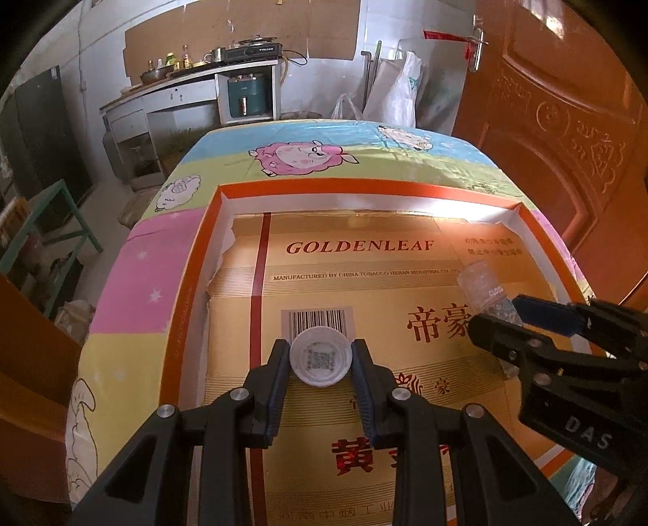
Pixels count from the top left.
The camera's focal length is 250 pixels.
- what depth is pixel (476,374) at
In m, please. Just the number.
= 0.120
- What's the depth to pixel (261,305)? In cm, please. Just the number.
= 13.9
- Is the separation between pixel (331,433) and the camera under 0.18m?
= Yep.
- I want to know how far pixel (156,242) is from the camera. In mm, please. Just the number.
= 179
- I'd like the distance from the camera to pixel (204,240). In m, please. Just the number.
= 0.147
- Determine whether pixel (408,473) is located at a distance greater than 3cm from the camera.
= Yep.
